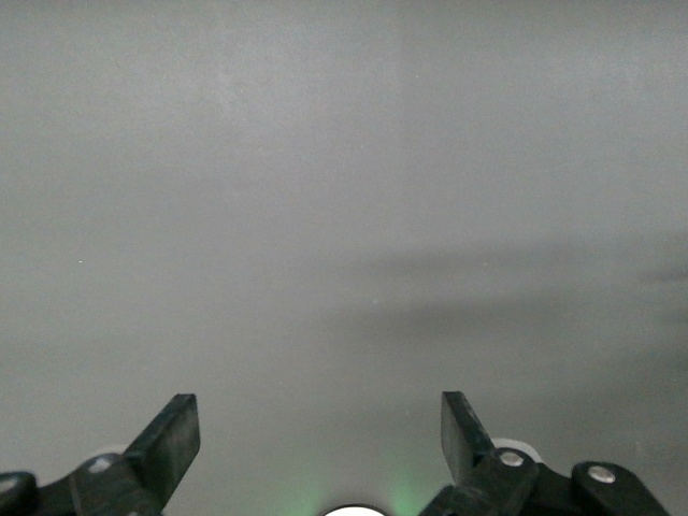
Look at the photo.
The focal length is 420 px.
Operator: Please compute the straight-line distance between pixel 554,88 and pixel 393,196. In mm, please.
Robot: Straight line: 238 millimetres.
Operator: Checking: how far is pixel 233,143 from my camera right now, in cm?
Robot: That's 52.6 centimetres.
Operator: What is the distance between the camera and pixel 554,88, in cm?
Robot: I'd estimate 51.5 centimetres.
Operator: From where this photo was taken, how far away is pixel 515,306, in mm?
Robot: It's 586 millimetres away.
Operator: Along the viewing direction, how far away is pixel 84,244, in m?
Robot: Its depth is about 0.555 metres.
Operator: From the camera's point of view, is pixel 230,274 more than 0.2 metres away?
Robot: Yes
